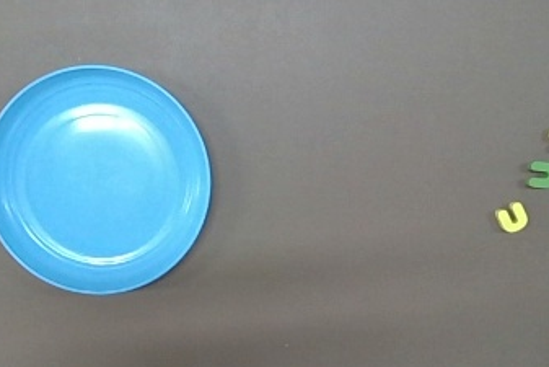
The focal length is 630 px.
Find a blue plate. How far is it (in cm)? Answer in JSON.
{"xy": [95, 178], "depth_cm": 56.1}
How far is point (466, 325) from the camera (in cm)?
58.6
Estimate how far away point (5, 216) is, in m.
0.555
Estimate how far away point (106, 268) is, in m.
0.566
